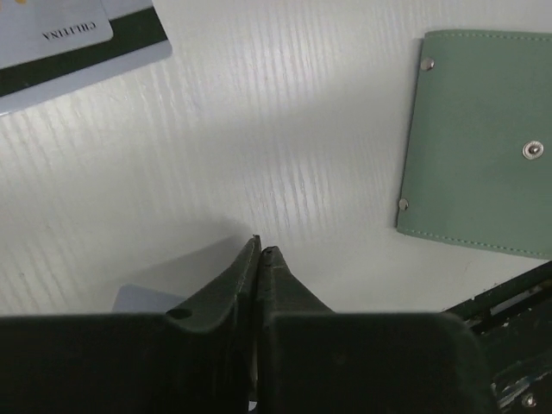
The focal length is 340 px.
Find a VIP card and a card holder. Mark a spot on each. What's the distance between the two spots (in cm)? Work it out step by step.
VIP card: pixel (39, 29), depth ≈ 11.8 cm
Card holder: pixel (476, 191), depth ≈ 16.5 cm
Offset across the image ≈ 19.0 cm
Depth offset = 16.5 − 11.8 = 4.7 cm
Distance = √(offset across the image² + depth offset²) = √(19.0² + 4.7²) = 19.6 cm
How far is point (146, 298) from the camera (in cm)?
14.8
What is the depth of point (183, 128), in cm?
14.0
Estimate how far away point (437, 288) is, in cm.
20.9
